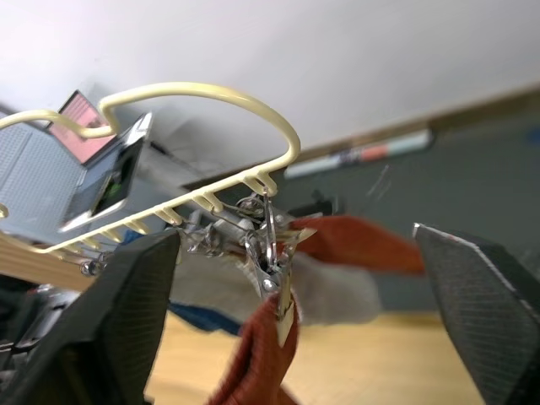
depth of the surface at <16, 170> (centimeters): 139
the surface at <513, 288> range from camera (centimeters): 6
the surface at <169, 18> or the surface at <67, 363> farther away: surface at <169, 18>
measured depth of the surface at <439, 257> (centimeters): 9
